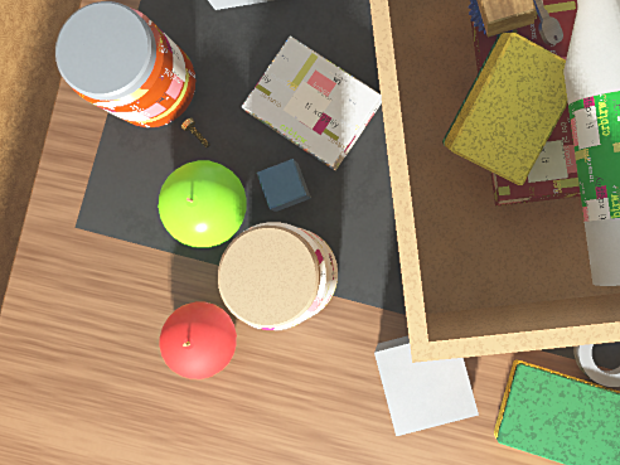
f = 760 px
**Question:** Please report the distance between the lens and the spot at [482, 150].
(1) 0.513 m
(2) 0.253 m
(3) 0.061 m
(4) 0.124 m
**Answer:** (1)

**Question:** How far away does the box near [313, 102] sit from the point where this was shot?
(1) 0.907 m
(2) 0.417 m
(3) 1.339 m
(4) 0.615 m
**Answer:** (4)

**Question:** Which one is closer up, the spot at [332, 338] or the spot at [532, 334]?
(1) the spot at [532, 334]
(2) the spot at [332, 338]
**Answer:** (1)

